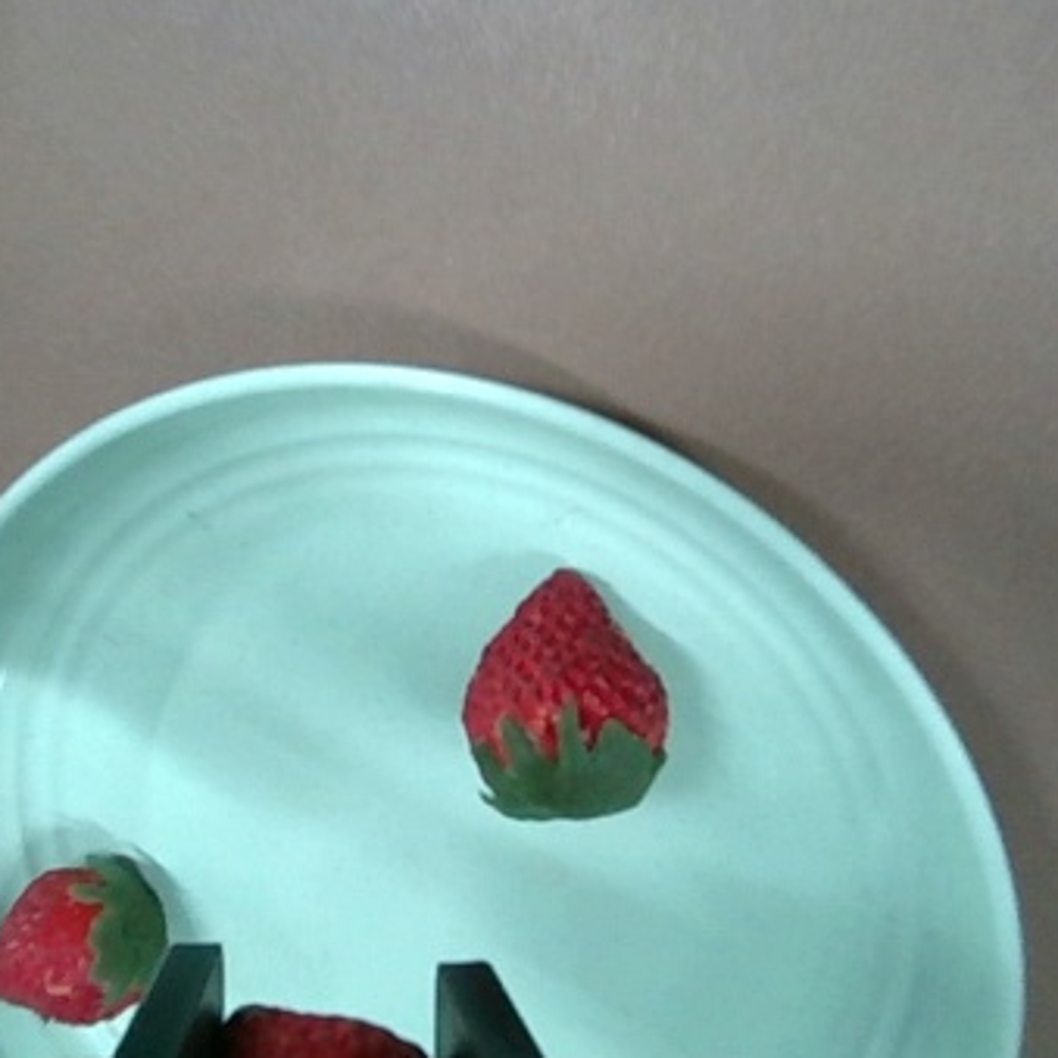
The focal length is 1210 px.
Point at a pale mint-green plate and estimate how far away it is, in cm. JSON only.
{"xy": [198, 647], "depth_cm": 22.6}
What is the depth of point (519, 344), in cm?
19.3
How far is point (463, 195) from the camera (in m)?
0.19
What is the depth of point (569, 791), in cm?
18.7
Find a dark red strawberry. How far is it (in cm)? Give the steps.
Location: (73, 953)
Edge pixels: (41, 1015), (121, 856)
Span in pixels = √((121 − 41)² + (1015 − 856)²) = 178 px
True span ≈ 3.3 cm
Distance = focal length × true span / span in pixels = 1210 × 3.3 / 178 = 22.4 cm
